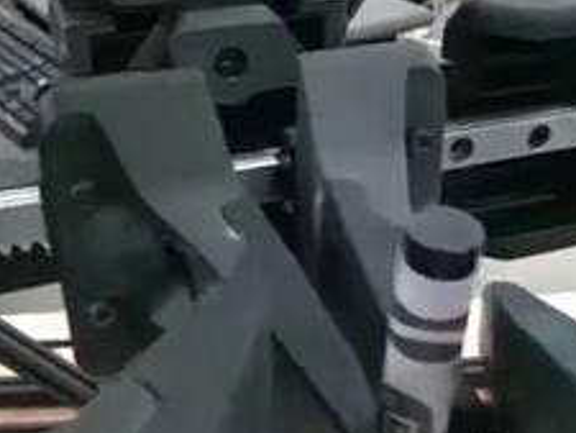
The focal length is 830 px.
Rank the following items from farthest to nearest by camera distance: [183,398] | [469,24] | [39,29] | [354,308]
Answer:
[39,29] → [469,24] → [354,308] → [183,398]

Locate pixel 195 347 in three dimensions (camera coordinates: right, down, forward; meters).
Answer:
(-0.009, 0.013, 0.083)

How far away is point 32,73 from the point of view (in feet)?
3.52

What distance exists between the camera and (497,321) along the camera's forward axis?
107mm

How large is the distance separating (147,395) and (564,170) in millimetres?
187

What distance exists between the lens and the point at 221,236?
0.15 meters

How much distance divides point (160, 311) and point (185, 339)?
84mm

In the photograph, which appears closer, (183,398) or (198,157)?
(183,398)

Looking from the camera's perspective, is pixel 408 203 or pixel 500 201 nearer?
pixel 408 203

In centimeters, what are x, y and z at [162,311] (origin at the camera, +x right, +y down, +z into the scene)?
(-2.5, 1.8, 16.6)

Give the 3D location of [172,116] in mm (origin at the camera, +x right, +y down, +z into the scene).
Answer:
(-23, -20, 165)

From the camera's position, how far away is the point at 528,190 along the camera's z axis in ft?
0.77

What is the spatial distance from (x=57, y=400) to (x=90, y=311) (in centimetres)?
55.7

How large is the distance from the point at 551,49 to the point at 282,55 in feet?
0.26

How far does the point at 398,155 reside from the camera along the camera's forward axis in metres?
0.16

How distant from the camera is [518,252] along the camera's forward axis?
0.22 metres

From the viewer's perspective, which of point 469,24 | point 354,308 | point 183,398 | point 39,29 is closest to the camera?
point 183,398

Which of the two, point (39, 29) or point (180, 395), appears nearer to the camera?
point (180, 395)

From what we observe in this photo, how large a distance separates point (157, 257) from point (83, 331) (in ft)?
0.09

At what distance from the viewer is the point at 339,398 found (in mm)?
124

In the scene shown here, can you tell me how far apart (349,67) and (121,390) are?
120 millimetres

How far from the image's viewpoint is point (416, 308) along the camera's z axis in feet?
0.34

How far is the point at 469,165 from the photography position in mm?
225
